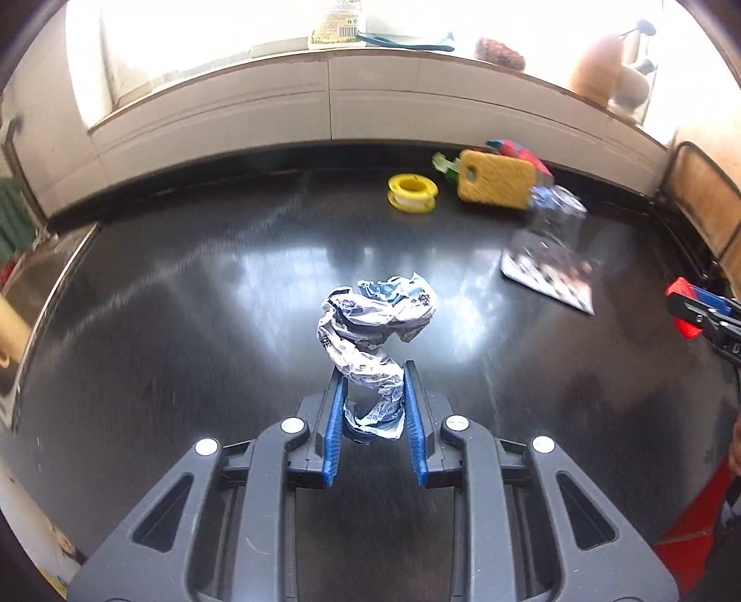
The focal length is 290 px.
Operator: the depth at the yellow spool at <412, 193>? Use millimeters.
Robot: 305 millimeters
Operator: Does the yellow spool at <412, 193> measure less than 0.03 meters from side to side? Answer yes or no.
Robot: no
